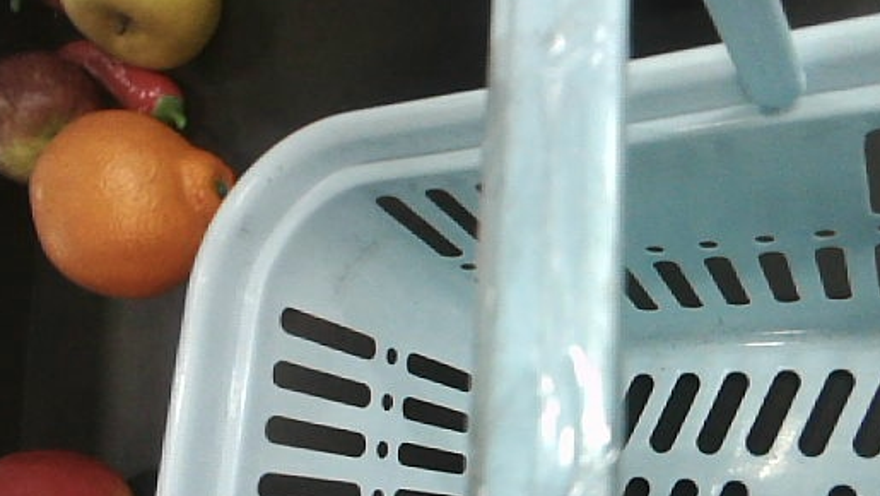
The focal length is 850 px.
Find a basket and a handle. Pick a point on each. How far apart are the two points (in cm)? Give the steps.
Basket: at (850, 300), depth: about 28.0 cm
Handle: at (766, 35), depth: about 15.8 cm
Offset across the image: about 7.6 cm
Depth offset = 28.0 - 15.8 = 12.2 cm
Distance = sqrt(offset across the image^2 + depth offset^2) = sqrt(7.6^2 + 12.2^2) = 14.4 cm
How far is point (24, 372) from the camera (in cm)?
52.2
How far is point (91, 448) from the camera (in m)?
0.505
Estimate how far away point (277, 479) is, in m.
0.248
